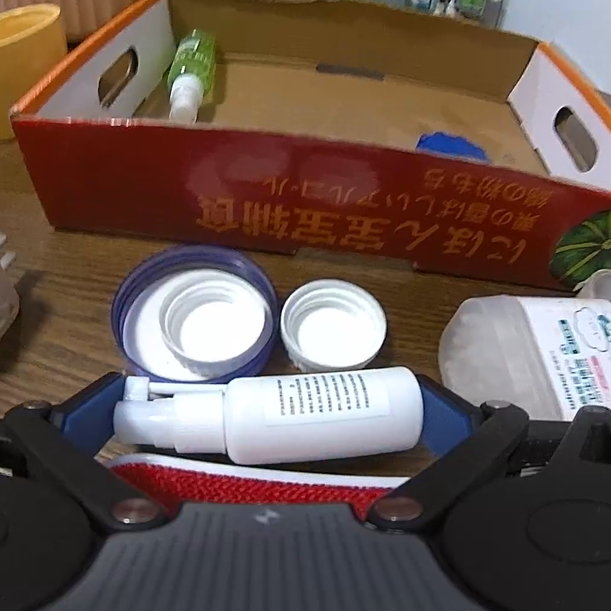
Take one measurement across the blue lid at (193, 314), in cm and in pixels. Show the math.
True size ≈ 6.7 cm
Endpoints: (111, 314), (278, 314)
Size in the image = 278 - 111 = 167 px
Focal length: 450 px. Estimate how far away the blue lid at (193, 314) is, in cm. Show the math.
Distance = focal length * true size / size in the image = 450 * 6.7 / 167 = 18.1 cm
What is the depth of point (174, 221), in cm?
20.5
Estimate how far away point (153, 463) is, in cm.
12.2
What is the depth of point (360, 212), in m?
0.186
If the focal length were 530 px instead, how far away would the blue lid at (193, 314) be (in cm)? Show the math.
Distance = focal length * true size / size in the image = 530 * 6.7 / 167 = 21.3 cm
